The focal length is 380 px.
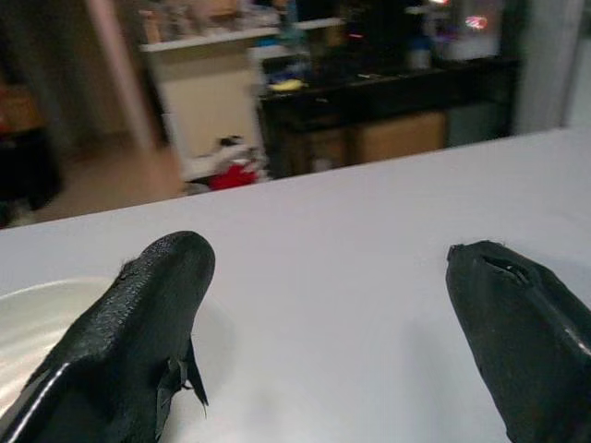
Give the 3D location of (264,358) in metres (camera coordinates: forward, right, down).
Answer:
(0.279, -0.026, 0.103)

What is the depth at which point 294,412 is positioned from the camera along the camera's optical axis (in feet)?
0.774

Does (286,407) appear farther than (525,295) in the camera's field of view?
Yes

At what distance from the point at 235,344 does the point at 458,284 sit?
23.3cm

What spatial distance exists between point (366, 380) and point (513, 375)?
0.189 meters

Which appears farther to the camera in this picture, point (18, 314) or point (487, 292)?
point (18, 314)

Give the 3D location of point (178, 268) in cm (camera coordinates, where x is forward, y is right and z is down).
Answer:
(8.2, -2.6, 1.0)

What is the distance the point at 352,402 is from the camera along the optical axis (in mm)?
235

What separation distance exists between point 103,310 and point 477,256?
0.080 metres

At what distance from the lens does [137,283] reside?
0.071 m

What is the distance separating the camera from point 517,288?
0.245 ft

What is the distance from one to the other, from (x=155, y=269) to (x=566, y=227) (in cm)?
43.2

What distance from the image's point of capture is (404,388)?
0.235 metres

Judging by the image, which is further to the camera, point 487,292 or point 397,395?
point 397,395

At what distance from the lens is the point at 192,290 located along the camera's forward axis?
8.7 centimetres

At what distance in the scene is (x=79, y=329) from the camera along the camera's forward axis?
61mm

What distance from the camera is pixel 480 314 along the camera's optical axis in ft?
0.281

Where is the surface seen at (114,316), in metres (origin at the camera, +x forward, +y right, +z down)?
(0.064, -0.031, 0.016)

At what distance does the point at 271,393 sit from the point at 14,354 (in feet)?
0.650

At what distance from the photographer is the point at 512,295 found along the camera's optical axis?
0.248 ft
